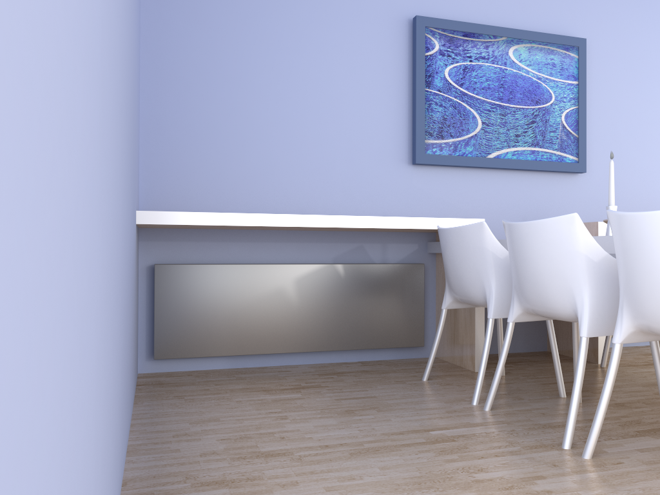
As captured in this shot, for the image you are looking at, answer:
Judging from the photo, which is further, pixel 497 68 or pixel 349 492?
pixel 497 68

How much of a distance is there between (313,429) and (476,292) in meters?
1.00

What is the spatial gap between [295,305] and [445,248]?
941mm

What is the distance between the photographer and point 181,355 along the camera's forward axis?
3.05m

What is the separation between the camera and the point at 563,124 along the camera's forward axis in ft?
12.4

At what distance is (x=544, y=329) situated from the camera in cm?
381

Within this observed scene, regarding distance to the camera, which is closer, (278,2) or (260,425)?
(260,425)

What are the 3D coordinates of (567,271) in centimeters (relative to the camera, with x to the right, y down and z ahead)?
(84, 8, 201)

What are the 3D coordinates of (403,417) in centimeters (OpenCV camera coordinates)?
(29, 67, 226)

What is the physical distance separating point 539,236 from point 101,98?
163 centimetres

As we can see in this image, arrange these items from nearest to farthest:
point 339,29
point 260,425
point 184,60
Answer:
point 260,425, point 184,60, point 339,29

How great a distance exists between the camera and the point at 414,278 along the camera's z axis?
344cm

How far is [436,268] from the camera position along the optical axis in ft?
11.7

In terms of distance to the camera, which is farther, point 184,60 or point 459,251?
point 184,60

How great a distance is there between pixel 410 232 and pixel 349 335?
0.74m

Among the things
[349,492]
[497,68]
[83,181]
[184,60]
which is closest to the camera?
[83,181]

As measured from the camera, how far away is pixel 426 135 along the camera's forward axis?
349cm

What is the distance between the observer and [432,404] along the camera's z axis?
2.46 m

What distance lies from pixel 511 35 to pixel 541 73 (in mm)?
317

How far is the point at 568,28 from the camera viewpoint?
388 cm

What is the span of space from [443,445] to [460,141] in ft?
7.03

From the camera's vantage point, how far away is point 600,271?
1.98 m

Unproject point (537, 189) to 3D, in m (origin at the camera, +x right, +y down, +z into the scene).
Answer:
(1.38, -0.38, 3.80)
